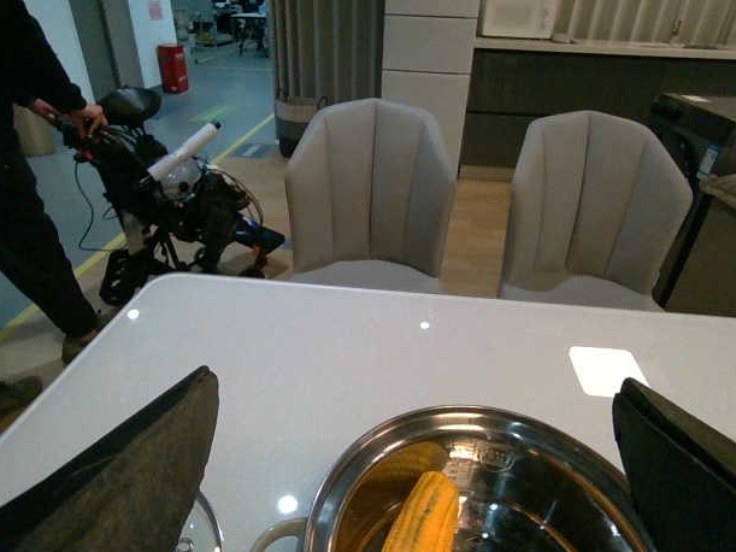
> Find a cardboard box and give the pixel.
Cardboard box not found
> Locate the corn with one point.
(422,536)
